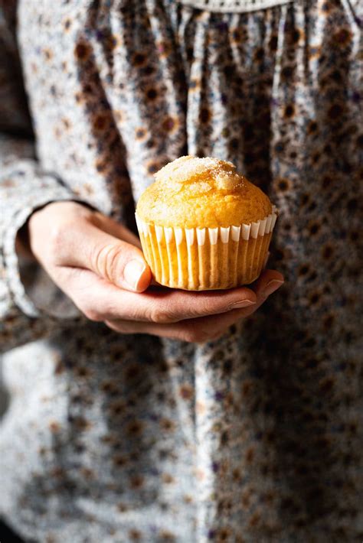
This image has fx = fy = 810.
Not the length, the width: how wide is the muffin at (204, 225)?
Maybe 2.7 inches.
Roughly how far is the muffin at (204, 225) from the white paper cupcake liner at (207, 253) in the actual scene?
approx 0.6 inches
